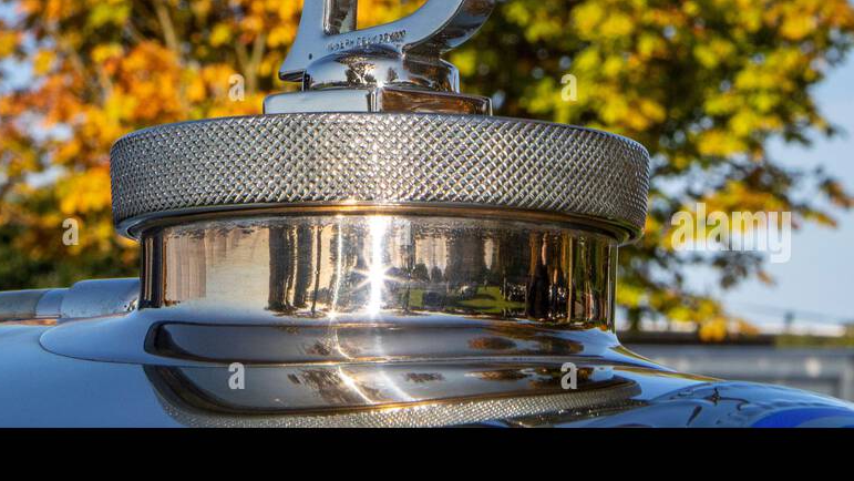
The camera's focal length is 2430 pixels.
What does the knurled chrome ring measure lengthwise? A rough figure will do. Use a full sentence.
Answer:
The estimated length of the knurled chrome ring is 10 cm.
